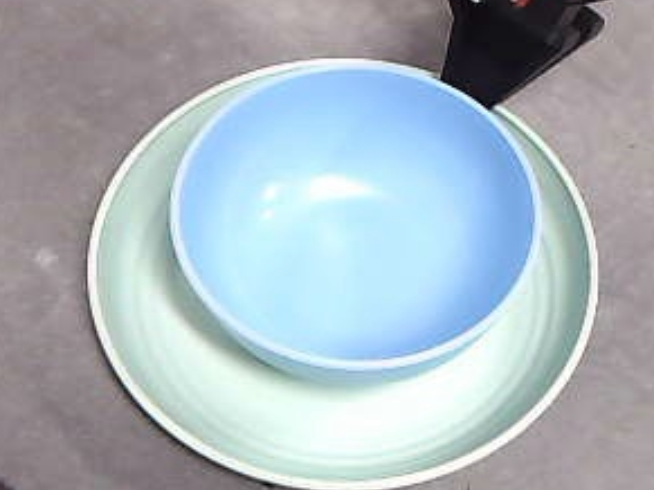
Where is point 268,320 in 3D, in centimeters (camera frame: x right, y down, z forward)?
(-2.3, 3.0, 40.3)

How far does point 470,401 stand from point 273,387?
76 millimetres

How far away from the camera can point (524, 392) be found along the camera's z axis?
38.6cm

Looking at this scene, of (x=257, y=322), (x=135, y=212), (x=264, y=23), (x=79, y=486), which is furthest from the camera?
(x=264, y=23)

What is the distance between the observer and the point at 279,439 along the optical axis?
0.38 m

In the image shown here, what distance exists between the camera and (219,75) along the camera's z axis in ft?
1.63

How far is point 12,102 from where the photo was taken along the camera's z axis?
1.579 feet

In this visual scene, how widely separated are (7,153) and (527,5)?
235 mm

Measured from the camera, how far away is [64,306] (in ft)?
1.37

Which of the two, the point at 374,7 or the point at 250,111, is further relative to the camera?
the point at 374,7

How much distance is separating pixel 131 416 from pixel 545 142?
226 mm

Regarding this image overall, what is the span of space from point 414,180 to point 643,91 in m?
0.14

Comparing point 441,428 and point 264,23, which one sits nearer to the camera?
point 441,428

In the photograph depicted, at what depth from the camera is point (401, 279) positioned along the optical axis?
41.9 cm

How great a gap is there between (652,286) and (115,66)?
0.886 feet

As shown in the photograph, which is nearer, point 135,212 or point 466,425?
point 466,425

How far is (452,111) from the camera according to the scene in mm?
420

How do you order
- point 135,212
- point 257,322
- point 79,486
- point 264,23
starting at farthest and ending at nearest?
point 264,23, point 135,212, point 257,322, point 79,486

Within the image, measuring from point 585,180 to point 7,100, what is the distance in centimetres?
26.8

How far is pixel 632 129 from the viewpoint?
0.49 m

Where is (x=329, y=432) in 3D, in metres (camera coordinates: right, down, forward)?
(0.001, 0.070, 0.382)

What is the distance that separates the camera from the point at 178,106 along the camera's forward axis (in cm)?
48.4

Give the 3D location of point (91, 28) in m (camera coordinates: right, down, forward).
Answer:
(-0.115, -0.106, 0.512)
